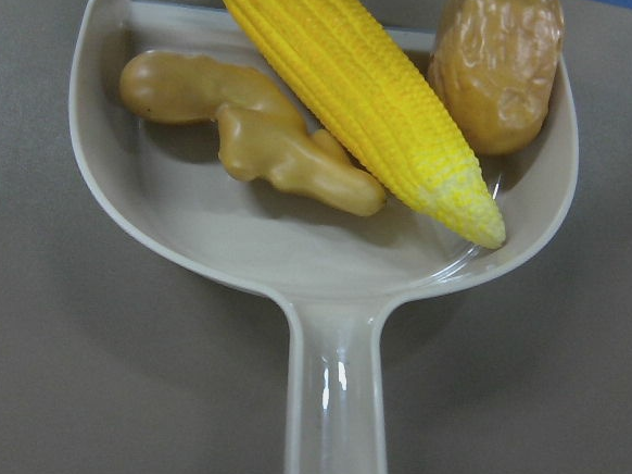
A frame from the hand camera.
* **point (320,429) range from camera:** 17 centimeters
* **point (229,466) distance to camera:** 22 centimeters
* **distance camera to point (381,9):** 29 centimeters
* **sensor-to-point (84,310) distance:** 23 centimeters
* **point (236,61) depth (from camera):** 27 centimeters
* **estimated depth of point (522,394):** 24 centimeters
